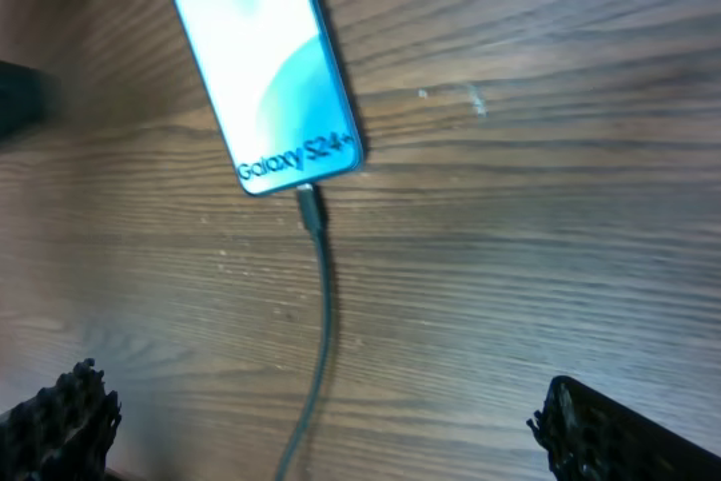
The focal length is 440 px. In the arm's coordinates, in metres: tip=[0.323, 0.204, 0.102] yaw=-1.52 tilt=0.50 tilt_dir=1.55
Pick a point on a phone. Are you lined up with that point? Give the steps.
Phone: at (261, 42)
Spot straight below the gripper: (461, 233)
Gap right in the image ≈ -0.095 m
Gap up in the image ≈ 0.076 m
Image right, in the arm's axes = (cos(yaw), sin(yaw)) = (cos(-1.52), sin(-1.52)) = (0.051, -0.999)
Image up, in the arm's axes = (-sin(yaw), cos(yaw)) = (0.999, 0.051)
Move = gap right × image right + gap up × image up = -0.095 × (0.051, -0.999) + 0.076 × (0.999, 0.051) = (0.071, 0.099) m
Target = tip + move = (0.323, 0.204) + (0.071, 0.099) = (0.394, 0.303) m
Length of the move = √(0.071² + 0.099²) = 0.122 m
Lined up (within 0.02 m)? 0.122 ≥ 0.02, so no
